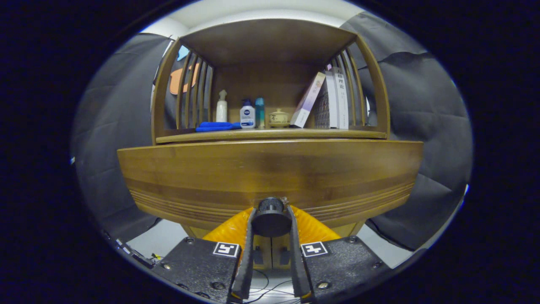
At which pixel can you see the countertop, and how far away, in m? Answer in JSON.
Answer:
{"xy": [270, 135], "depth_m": 0.222}

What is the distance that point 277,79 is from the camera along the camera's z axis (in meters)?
0.51

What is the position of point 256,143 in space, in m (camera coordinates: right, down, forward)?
(-0.017, -0.012, 0.131)

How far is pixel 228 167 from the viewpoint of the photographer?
0.447ft

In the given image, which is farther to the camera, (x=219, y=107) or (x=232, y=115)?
(x=232, y=115)

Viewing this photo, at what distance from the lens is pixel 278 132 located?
0.727 ft

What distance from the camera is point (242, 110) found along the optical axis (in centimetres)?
50.3

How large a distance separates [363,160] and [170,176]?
9.68 inches

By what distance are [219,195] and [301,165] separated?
0.10m

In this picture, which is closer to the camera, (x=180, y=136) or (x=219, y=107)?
(x=180, y=136)

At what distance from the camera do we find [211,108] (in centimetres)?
53.0

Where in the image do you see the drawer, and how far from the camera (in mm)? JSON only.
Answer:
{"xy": [270, 177], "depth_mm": 140}

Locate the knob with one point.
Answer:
[271,217]

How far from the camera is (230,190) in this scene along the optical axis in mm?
142

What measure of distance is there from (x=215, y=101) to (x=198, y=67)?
0.694 ft

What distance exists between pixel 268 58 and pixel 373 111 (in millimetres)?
818

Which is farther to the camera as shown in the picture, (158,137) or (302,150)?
(158,137)

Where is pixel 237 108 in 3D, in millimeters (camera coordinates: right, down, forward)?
(-156, -226, 541)

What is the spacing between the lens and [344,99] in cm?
37.1

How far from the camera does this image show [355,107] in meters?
0.35
